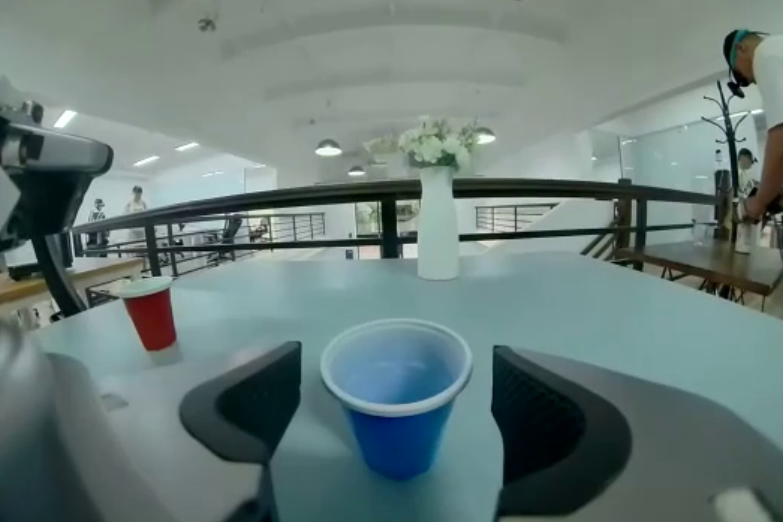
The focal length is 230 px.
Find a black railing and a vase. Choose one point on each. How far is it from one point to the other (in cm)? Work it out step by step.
Black railing: at (387, 192), depth: about 86.9 cm
Vase: at (437, 213), depth: about 47.9 cm
Difference across the image: about 17.5 cm
Depth difference = 86.9 - 47.9 = 39.0 cm
Distance = sqrt(difference across the image^2 + depth difference^2) = sqrt(17.5^2 + 39.0^2) = 42.7 cm
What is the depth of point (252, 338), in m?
0.255
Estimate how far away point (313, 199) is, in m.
0.881
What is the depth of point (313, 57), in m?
3.111
